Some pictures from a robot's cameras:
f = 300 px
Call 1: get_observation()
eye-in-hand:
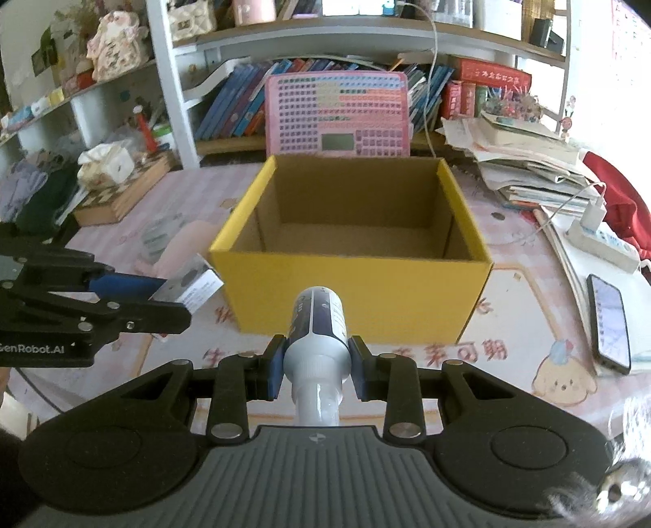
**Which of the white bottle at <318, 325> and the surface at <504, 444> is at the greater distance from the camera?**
The white bottle at <318, 325>

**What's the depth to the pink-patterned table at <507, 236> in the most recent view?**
0.420 m

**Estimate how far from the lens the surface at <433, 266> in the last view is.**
0.225 m

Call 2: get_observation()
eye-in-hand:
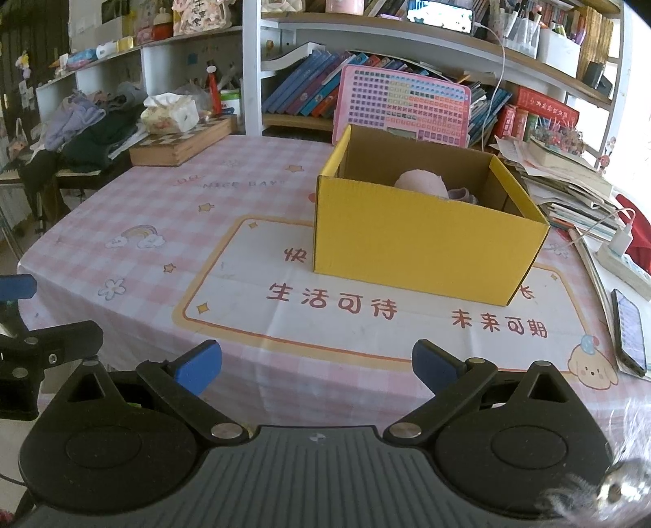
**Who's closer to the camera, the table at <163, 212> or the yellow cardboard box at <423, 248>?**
The yellow cardboard box

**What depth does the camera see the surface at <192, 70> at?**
0.877 m

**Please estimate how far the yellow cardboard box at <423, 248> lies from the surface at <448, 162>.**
0.215 m

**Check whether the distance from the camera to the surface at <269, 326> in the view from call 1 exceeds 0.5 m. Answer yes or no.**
No

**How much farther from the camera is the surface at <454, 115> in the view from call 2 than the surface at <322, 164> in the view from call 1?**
0.189 m

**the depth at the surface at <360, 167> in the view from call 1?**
0.393 m

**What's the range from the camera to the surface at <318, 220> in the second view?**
0.294 m

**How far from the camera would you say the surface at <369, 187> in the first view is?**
0.412 m

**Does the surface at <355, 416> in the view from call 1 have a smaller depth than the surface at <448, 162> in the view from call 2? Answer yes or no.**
Yes

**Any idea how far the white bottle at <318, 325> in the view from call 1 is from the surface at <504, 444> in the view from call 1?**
0.095 m

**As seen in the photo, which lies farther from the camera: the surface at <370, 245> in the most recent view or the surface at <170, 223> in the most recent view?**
The surface at <170, 223> in the most recent view

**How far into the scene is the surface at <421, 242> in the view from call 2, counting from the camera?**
0.282 m

